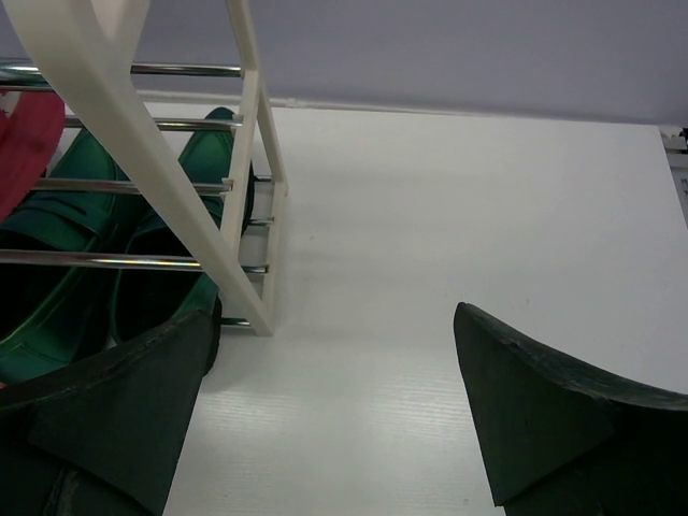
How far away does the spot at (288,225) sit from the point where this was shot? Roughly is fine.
The depth is 50 centimeters.
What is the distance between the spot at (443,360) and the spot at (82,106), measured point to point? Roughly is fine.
Around 39 centimeters.
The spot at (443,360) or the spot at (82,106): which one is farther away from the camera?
I think the spot at (443,360).
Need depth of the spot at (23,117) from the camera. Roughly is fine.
Roughly 27 centimeters from the viewpoint.
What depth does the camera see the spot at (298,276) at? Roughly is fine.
Depth: 48 centimeters.
